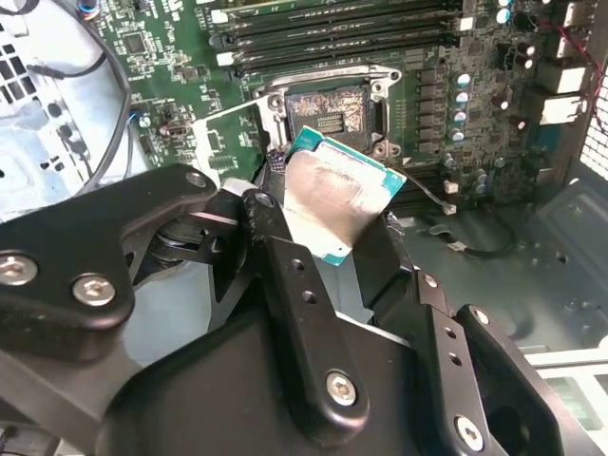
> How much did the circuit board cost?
Can't tell from the photo.
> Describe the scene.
A black robotic gripper reaches into an open computer case. It holds a square part with a metal top in front of a green circuit board. Cables and perforated metal panels are visible around the edges.
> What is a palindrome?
It is a word or phrase that reads the same forwards and backwards.
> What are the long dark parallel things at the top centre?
They are memory slots on the circuit board.
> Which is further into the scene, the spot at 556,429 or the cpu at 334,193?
The cpu at 334,193
